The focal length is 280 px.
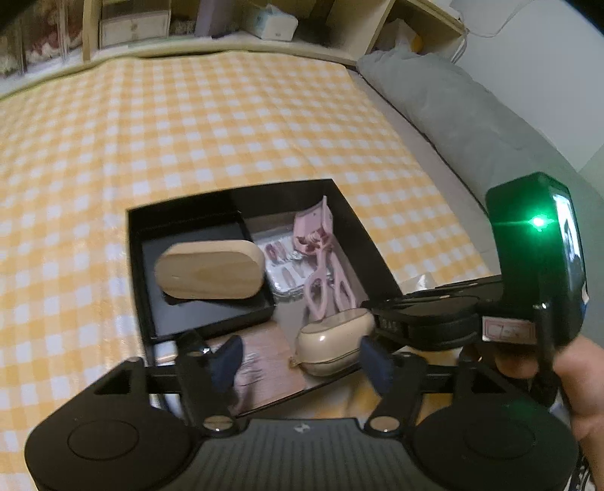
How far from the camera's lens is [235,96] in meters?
0.391

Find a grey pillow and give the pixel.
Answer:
[452, 109]

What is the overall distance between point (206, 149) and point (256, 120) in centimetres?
10.4

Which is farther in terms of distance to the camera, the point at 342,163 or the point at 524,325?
the point at 342,163

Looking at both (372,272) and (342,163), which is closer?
(372,272)

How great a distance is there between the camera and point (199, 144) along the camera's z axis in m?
0.327

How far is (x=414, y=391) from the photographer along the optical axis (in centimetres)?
7.5

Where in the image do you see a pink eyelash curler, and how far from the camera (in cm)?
(321,264), 28.2 cm

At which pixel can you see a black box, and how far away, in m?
(363, 230), 0.244 m

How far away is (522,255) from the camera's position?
89 millimetres

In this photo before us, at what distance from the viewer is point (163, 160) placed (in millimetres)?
300

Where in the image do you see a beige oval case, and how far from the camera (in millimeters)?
(333, 345), 206 millimeters

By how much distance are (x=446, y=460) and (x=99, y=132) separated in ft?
1.510

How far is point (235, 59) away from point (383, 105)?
348 mm

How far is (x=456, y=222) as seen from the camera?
421mm

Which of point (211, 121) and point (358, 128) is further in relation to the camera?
point (358, 128)

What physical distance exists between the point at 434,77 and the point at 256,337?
2.260 feet

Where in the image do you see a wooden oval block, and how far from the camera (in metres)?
[208, 270], 0.197 metres

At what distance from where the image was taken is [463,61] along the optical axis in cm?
61.7

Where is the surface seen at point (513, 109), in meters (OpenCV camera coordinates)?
(0.643, -0.504, 0.553)

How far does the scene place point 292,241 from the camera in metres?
0.289

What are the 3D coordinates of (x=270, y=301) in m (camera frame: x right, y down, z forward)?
(-0.023, 0.019, 0.219)
